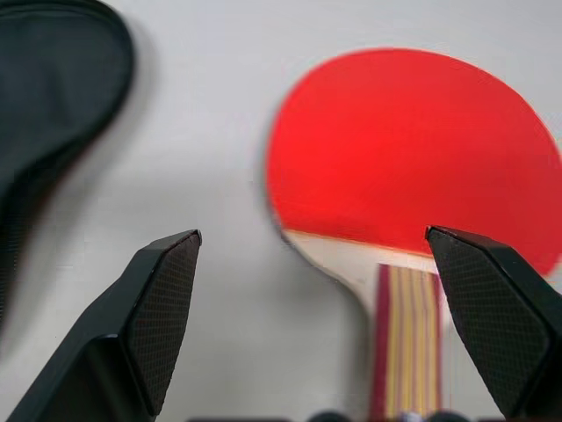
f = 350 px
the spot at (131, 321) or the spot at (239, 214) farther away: spot at (239, 214)
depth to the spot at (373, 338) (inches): 5.7
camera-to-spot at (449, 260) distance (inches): 3.6
